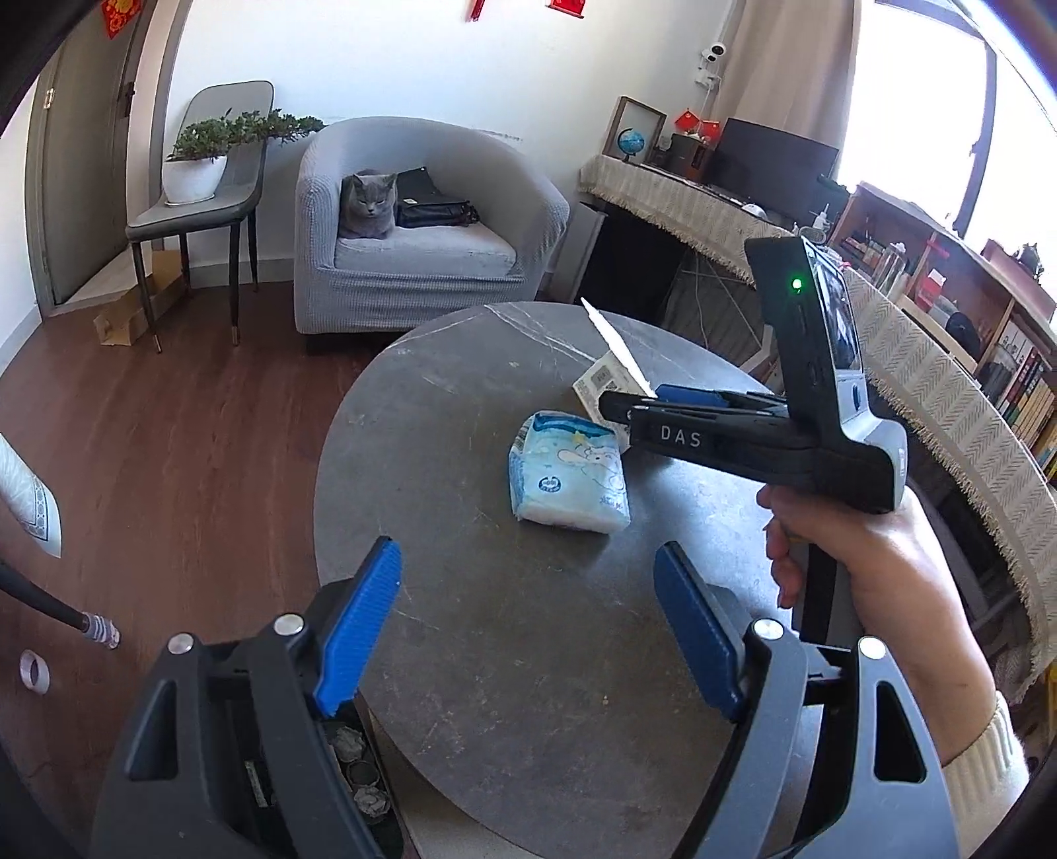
Q: How wide does the soft pale-blue tissue pack measure? Tell me briefly.
A: My estimate is 0.061 meters.
Q: Distance, the black bag at (420, 204) to the grey cat at (368, 195)? Tell me briefly.
A: Looks like 0.272 meters.
Q: For the soft pale-blue tissue pack and the black bag, which is farther from the camera? Tell me briefly.
A: The black bag lies farther out.
